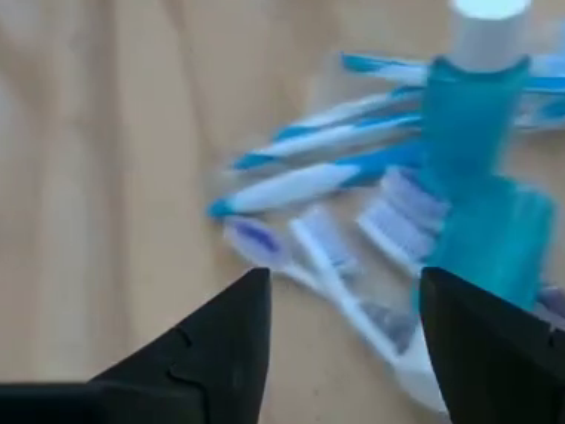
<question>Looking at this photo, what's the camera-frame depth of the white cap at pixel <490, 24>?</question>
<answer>Roughly 136 mm.</answer>
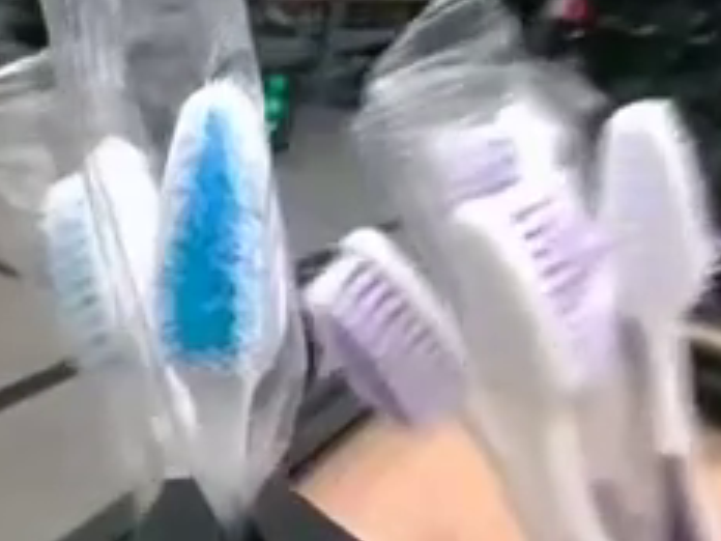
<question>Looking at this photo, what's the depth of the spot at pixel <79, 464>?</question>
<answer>Roughly 1802 mm.</answer>
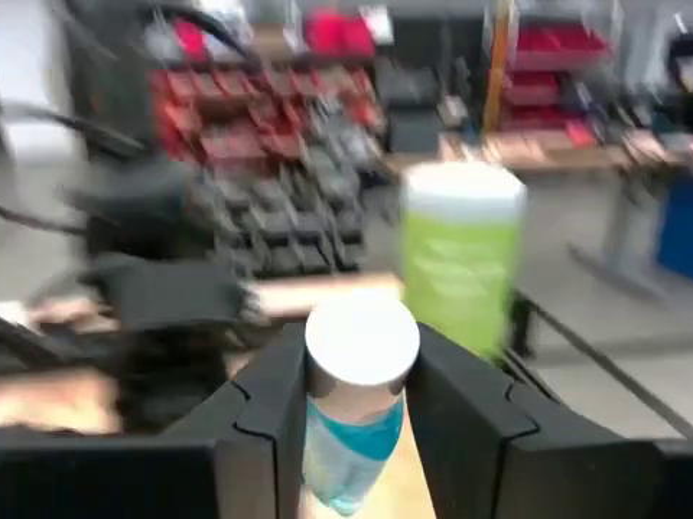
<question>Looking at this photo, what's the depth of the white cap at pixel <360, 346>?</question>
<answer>Roughly 92 mm.</answer>
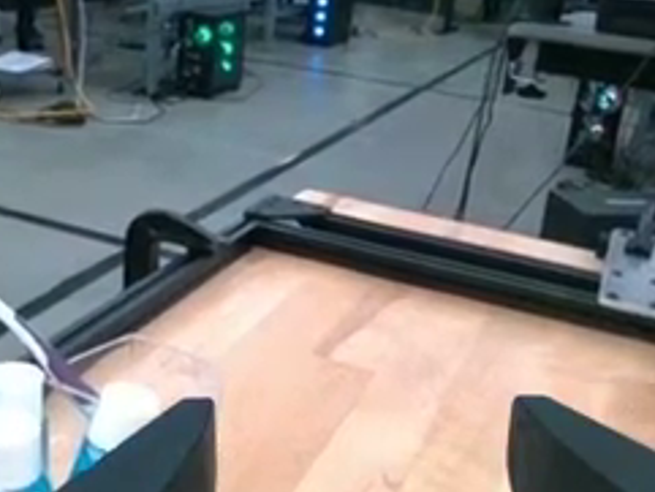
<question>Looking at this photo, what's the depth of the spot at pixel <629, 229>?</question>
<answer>Roughly 813 mm.</answer>
